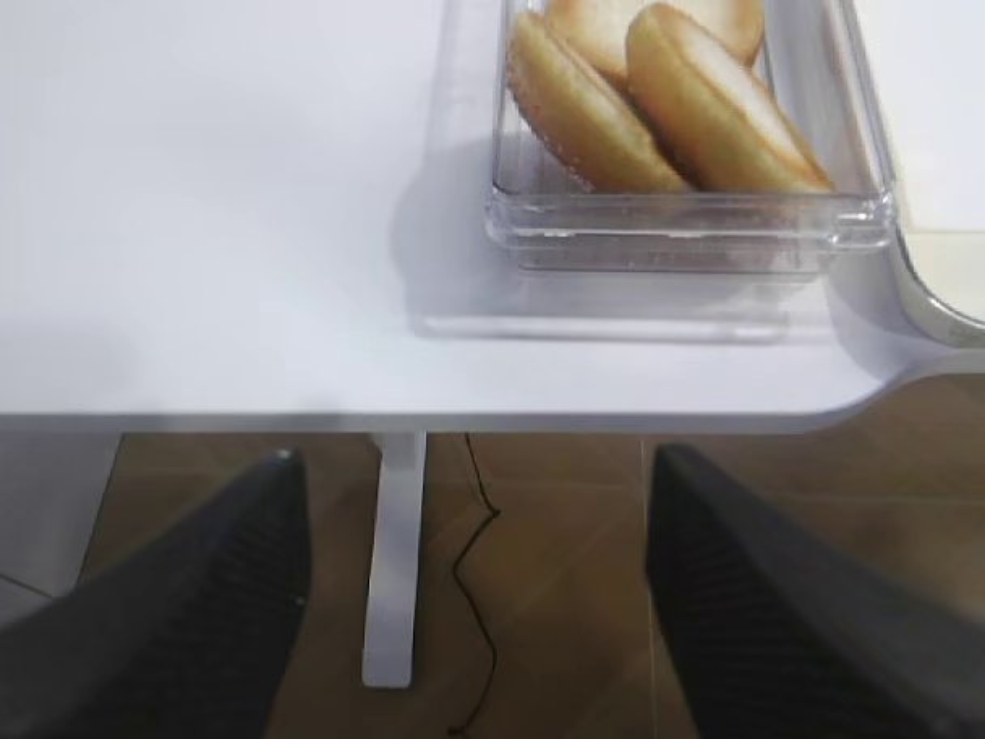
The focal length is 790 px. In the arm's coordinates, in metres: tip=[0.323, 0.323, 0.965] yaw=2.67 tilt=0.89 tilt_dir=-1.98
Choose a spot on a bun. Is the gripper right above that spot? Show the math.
Bun: pixel (713, 112)
Where the gripper would land: (501, 670)
Gap right in the picture ≈ 0.073 m
Gap up in the picture ≈ 0.150 m
Picture right, in the arm's axes = (cos(yaw), sin(yaw)) = (cos(2.67), sin(2.67)) = (-0.891, 0.454)
Picture up, in the arm's axes = (-sin(yaw), cos(yaw)) = (-0.454, -0.891)
Move = gap right · picture right + gap up · picture up = 0.073 · (-0.891, 0.454) + 0.150 · (-0.454, -0.891) = (-0.133, -0.101) m
Goal = tip + move = (0.323, 0.323) + (-0.133, -0.101) = (0.190, 0.222) m
Length of the move = √((-0.133)² + (-0.101)²) = 0.167 m
Lined up (within 0.02 m)? 0.167 ≥ 0.02, so no
